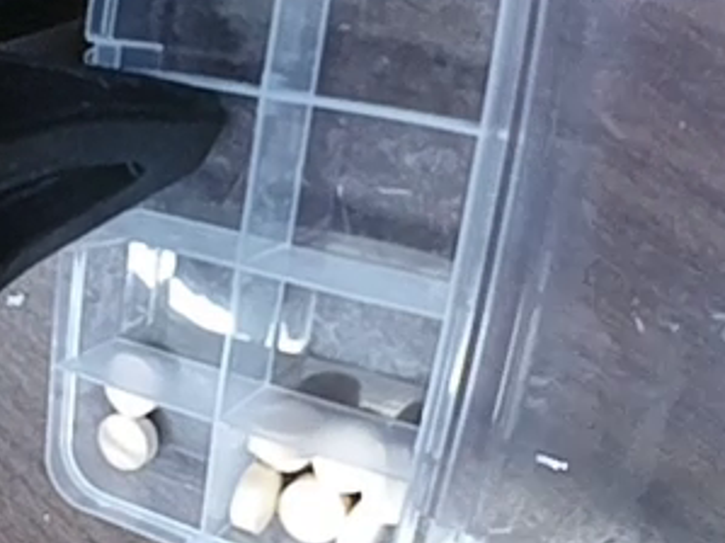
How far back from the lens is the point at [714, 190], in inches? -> Roughly 4.6 inches from the viewpoint.
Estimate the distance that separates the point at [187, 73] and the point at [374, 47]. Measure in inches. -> They're about 1.3 inches apart.
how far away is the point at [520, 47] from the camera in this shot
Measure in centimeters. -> It's roughly 11.2 centimeters from the lens.
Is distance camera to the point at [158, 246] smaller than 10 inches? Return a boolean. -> true
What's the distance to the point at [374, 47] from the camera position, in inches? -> About 4.9 inches from the camera.
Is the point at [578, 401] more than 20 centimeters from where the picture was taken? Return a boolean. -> false
